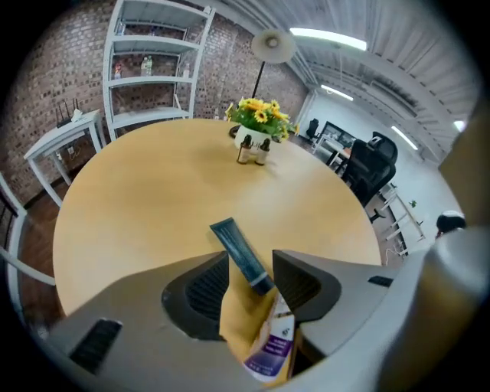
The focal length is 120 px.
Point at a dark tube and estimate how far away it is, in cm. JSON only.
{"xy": [236, 249], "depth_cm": 14.3}
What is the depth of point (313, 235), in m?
0.209
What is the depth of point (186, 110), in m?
1.637
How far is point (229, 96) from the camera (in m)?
2.029
